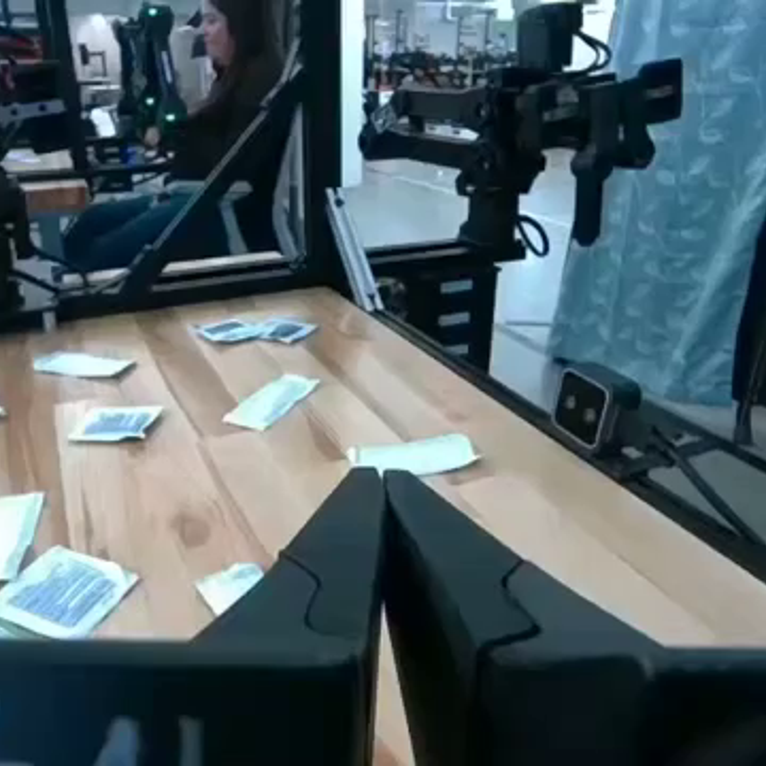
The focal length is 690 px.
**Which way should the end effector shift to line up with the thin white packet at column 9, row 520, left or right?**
My answer: left.

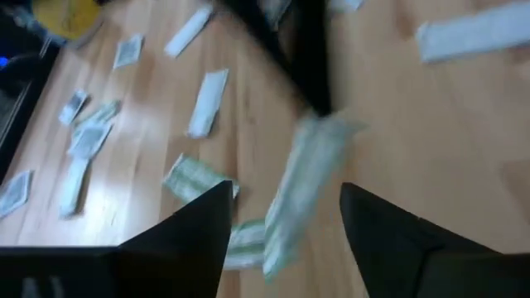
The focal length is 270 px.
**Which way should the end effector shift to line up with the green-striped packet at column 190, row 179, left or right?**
My answer: left.

